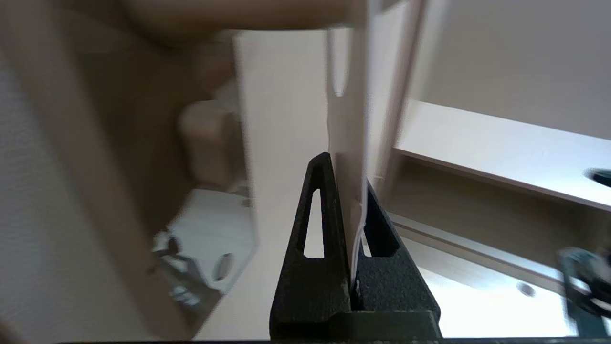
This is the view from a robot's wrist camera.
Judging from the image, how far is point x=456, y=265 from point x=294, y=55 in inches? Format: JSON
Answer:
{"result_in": 48.2}
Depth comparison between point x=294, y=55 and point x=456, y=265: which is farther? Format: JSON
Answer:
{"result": "point x=456, y=265"}
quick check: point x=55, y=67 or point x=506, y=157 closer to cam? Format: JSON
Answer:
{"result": "point x=55, y=67"}
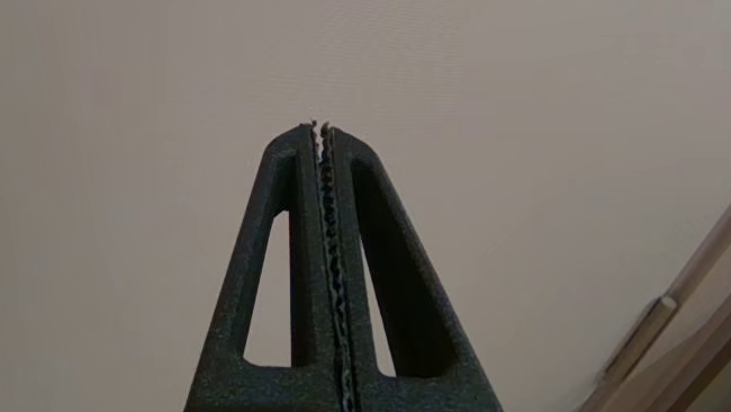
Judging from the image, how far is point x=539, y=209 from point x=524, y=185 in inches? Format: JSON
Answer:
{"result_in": 1.4}
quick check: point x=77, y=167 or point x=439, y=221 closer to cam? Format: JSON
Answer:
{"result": "point x=77, y=167"}
